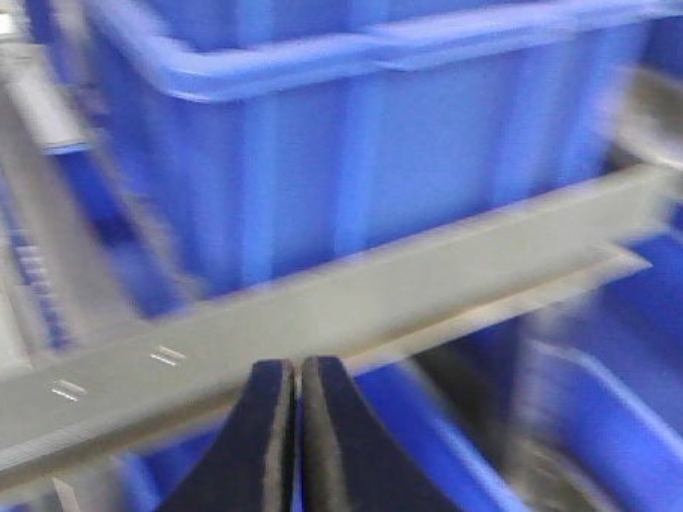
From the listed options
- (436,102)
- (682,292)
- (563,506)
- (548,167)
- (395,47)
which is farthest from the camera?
(682,292)

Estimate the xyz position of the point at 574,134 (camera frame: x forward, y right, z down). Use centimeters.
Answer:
(55.7, 17.0, -9.0)

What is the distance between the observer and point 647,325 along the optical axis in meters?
1.229

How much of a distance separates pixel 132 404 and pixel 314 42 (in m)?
0.252

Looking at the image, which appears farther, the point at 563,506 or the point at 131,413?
the point at 563,506

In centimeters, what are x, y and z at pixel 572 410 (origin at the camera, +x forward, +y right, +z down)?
(101.7, 30.4, 20.4)

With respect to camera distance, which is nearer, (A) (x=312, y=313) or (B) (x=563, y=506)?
(A) (x=312, y=313)

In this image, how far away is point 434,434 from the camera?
36.22 inches

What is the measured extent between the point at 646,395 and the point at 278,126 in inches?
37.05

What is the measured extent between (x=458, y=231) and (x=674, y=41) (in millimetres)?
315

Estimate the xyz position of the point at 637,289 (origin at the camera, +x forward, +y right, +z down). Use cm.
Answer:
(125.9, 48.2, 5.3)

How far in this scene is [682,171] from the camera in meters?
0.656

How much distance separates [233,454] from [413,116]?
1.300 feet

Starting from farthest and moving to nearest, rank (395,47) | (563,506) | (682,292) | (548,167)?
(682,292), (563,506), (548,167), (395,47)

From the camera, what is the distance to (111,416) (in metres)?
0.466

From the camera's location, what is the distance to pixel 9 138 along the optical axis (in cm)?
57.2

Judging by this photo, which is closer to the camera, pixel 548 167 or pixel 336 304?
pixel 336 304

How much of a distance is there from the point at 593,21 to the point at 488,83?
0.262ft

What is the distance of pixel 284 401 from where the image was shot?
0.328ft

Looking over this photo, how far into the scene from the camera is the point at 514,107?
1.669ft

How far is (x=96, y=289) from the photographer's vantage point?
1.506ft

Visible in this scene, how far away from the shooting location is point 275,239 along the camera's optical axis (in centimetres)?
46.4

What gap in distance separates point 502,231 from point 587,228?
0.100 meters
